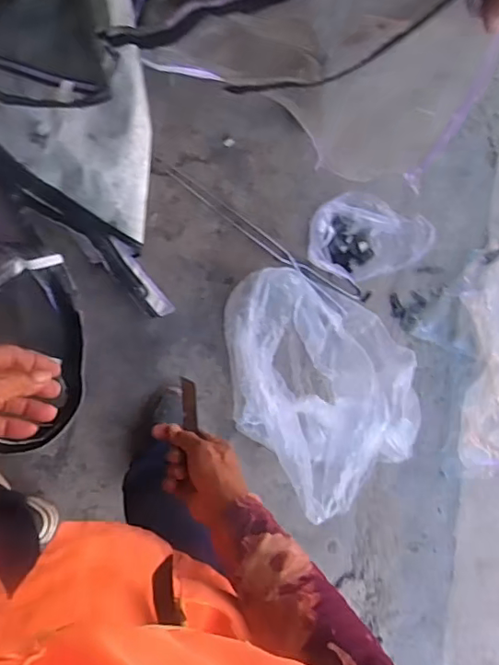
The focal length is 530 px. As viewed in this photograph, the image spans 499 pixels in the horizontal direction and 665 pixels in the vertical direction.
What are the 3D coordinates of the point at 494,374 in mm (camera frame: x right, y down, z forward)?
(618, 107, 1319)

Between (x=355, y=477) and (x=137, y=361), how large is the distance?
22.51 inches

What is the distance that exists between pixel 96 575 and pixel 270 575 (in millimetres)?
148

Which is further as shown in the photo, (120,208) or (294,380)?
(294,380)

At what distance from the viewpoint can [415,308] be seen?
133.0 centimetres

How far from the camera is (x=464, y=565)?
138.3cm

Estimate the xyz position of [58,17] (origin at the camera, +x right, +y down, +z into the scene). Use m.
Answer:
(-0.413, -0.681, 1.163)

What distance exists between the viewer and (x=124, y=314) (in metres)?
1.252

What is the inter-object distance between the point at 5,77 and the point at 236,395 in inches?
32.78

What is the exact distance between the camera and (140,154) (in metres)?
1.180

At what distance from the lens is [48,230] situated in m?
1.205

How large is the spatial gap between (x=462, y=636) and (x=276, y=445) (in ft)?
2.682

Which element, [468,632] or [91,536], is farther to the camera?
[468,632]

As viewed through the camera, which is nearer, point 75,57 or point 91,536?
point 91,536

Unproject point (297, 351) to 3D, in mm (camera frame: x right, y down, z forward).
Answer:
(118, 47, 1280)

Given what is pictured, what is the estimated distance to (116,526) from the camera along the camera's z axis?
20.99 inches

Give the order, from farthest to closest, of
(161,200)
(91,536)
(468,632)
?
(468,632) → (161,200) → (91,536)

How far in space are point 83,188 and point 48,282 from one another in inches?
8.71

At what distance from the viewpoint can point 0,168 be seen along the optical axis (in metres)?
1.161

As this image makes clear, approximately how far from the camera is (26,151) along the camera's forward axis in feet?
3.801

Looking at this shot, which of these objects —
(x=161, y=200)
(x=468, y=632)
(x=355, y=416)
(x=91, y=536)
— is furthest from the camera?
(x=468, y=632)

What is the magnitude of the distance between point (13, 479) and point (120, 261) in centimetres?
56.4

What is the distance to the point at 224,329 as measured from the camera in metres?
1.261
